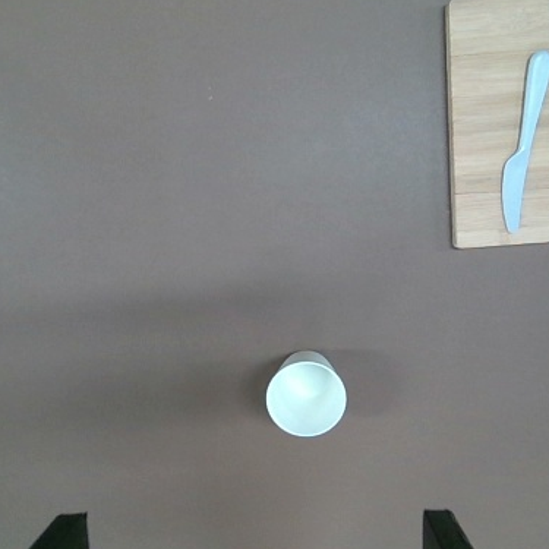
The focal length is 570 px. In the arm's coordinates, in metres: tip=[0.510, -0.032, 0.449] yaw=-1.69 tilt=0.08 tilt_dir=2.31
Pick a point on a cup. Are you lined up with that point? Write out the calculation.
Cup: at (308, 398)
Going straight down, the gripper lands at: (302, 294)
Offset right in the image ≈ 0.007 m
Offset up in the image ≈ -0.091 m
Image right, in the arm's axes = (cos(yaw), sin(yaw)) = (cos(-1.69), sin(-1.69)) = (-0.119, -0.993)
Image up, in the arm's axes = (-sin(yaw), cos(yaw)) = (0.993, -0.119)
Move = offset right × image right + offset up × image up = 0.007 × (-0.119, -0.993) + (-0.091) × (0.993, -0.119) = (-0.091, 0.004) m
New position = tip + move = (0.510, -0.032) + (-0.091, 0.004) = (0.419, -0.028) m
Distance to move = √((-0.091)² + 0.004²) = 0.091 m
Lined up (within 0.02 m)? 0.091 ≥ 0.02, so no
